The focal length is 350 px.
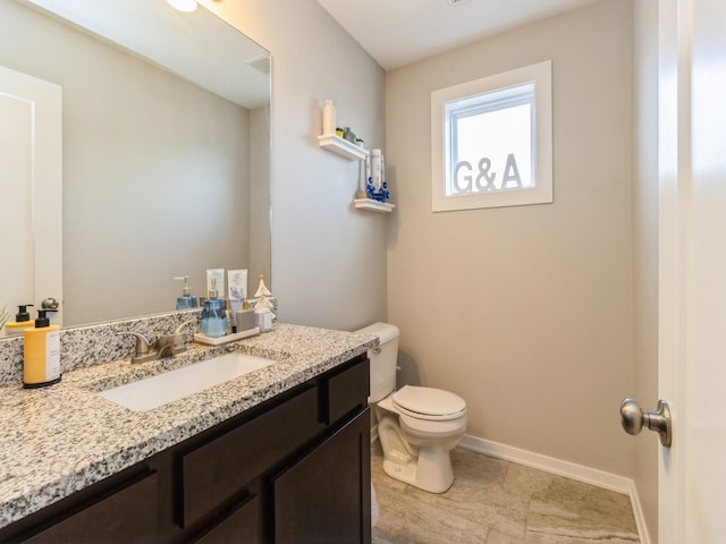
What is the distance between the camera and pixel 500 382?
215 centimetres

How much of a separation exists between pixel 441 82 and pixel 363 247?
1215 millimetres

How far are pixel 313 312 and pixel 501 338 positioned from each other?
3.86ft

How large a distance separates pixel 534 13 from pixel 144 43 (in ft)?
6.44

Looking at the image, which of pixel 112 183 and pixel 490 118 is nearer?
pixel 112 183

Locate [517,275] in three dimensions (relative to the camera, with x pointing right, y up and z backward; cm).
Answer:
(93, -2, -208)

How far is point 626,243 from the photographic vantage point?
1.80 m

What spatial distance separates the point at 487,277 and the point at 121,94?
6.45 feet

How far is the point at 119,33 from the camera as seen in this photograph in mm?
1062

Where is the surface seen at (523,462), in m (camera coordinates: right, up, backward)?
(0.97, -1.15, -2.08)

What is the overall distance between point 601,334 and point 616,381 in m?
0.25

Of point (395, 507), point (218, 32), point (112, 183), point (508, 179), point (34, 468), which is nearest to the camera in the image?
point (34, 468)

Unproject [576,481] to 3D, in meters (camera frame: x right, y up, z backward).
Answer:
(1.19, -1.16, -1.92)

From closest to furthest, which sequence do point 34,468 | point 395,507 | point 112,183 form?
1. point 34,468
2. point 112,183
3. point 395,507

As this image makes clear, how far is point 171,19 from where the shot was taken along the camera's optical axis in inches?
47.6

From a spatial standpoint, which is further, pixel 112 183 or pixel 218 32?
pixel 218 32

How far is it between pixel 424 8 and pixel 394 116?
0.69 m

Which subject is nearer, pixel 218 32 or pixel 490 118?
pixel 218 32

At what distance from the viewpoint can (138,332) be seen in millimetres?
1085

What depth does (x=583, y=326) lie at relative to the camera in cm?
192

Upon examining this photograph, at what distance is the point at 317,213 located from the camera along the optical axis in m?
1.84

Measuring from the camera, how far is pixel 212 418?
0.69 m

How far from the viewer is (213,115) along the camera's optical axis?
1.36 m
